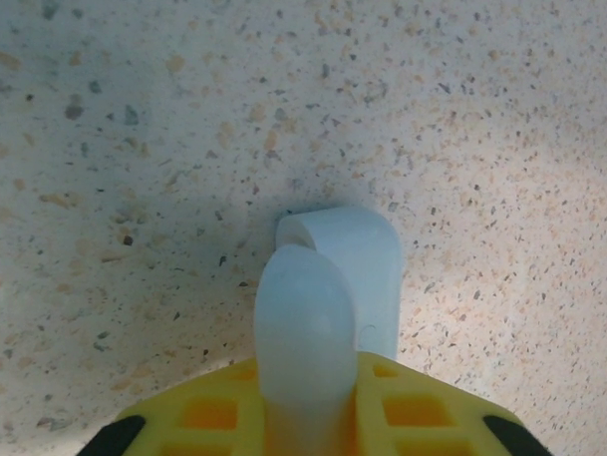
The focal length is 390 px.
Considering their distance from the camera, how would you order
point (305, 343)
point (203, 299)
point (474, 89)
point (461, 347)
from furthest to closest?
point (461, 347), point (474, 89), point (203, 299), point (305, 343)

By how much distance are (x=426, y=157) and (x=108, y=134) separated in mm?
86

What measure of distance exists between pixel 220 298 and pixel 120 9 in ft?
0.211

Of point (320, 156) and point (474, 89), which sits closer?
point (320, 156)

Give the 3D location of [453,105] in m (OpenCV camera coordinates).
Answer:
(0.045, -0.037, 0.118)

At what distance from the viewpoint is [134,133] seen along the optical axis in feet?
0.255

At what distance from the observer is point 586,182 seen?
0.553 feet

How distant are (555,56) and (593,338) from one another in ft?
0.545

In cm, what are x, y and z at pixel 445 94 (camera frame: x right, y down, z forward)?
(4.2, -4.0, 11.5)

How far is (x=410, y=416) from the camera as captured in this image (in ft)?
0.234

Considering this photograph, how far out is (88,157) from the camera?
75 mm

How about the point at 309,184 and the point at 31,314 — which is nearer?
the point at 31,314

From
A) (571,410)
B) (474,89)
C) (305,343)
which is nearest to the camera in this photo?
(305,343)

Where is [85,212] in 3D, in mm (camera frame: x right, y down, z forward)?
(-43, -3, 77)

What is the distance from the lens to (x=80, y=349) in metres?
0.083

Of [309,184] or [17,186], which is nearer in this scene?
[17,186]

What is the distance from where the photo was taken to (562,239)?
0.564 ft

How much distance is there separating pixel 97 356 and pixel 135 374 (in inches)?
0.40

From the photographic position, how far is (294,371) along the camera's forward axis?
69mm

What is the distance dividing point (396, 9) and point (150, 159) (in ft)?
0.237

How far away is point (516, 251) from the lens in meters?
0.156

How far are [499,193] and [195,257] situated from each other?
110 mm

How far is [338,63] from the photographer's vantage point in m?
0.096
